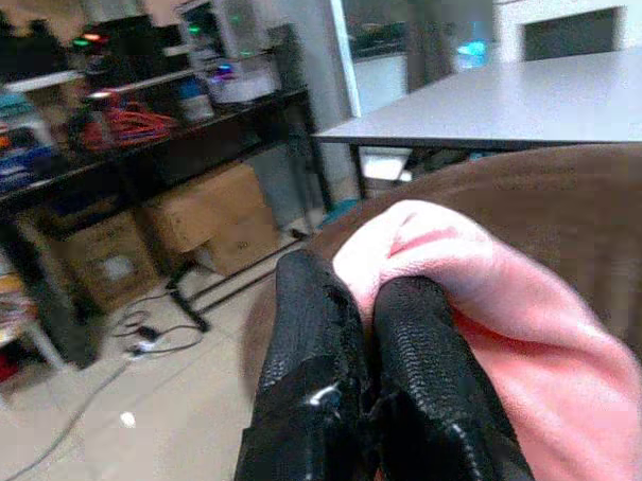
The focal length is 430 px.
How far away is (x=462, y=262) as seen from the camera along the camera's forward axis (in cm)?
8.9

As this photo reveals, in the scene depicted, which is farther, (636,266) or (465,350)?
(636,266)

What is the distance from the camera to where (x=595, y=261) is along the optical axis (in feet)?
1.567

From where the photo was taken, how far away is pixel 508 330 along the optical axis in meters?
0.098

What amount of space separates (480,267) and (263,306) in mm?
572

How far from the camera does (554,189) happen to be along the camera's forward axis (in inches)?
20.59

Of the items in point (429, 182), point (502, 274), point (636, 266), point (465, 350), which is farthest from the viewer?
point (429, 182)

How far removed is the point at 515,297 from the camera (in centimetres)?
9.6

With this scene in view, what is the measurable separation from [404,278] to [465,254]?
0.047ft

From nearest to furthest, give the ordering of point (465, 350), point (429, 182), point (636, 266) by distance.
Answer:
point (465, 350) < point (636, 266) < point (429, 182)

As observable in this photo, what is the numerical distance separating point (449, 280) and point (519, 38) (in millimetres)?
1338

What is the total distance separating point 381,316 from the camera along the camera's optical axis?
0.078m

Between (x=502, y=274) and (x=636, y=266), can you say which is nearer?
(x=502, y=274)

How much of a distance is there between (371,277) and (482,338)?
37 millimetres

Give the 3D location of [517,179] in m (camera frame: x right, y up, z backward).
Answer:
(0.258, 0.080, -0.559)

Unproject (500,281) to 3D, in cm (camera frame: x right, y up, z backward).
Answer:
(3.9, -0.9, -9.4)

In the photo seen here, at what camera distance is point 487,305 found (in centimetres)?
9.4

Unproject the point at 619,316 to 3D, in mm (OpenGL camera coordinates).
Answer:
(322, -82, -460)

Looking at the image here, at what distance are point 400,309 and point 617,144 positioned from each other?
60.4 cm

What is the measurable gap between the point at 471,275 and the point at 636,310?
473 mm

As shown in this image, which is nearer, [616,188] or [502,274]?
[502,274]

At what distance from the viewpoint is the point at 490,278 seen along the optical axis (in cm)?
9.2

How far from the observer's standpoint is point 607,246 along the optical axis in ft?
1.547
